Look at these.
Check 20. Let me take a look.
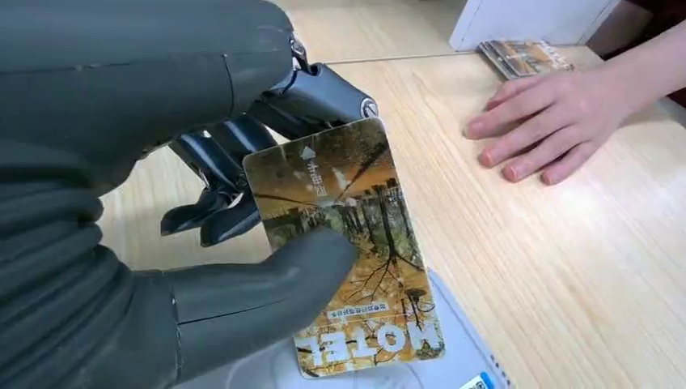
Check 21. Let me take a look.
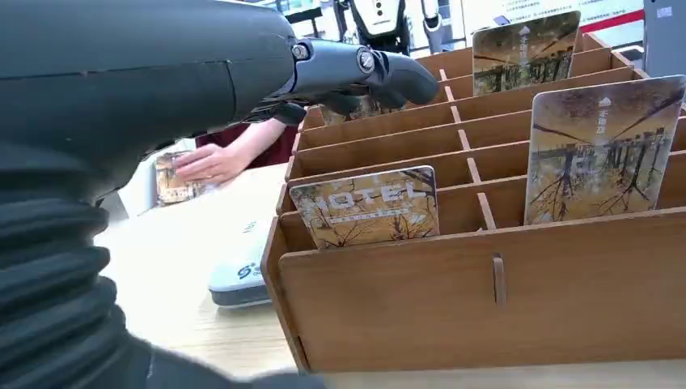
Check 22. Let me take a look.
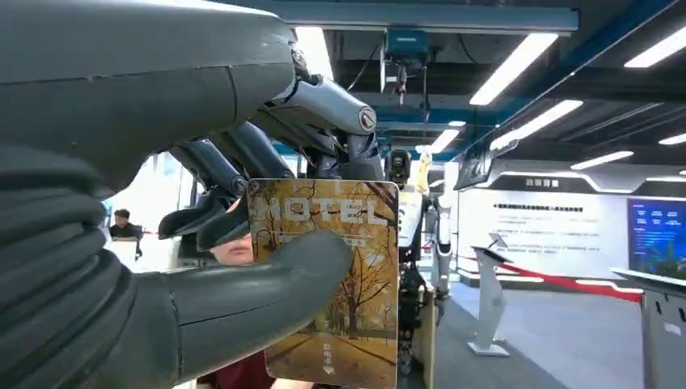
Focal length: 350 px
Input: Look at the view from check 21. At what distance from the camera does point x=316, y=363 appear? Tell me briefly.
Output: 0.171 m from the camera.
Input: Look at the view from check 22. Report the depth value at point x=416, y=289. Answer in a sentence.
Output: It's about 1.898 m away.
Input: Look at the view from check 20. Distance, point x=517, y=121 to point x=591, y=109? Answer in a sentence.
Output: My estimate is 0.058 m.
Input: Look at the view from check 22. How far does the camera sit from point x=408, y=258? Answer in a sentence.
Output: The depth is 1.927 m.
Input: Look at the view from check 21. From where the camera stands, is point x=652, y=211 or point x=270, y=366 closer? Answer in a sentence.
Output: Point x=652, y=211 is nearer.
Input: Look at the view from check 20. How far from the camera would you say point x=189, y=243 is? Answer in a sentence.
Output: I'd say 0.200 m.
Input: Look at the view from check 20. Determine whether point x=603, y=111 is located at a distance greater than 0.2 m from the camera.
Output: Yes.
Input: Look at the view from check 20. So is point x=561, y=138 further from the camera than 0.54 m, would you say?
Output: No.
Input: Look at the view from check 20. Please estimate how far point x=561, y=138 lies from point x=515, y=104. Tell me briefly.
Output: Straight line: 0.045 m.
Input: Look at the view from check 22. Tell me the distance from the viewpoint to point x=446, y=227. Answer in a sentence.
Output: The depth is 1.908 m.
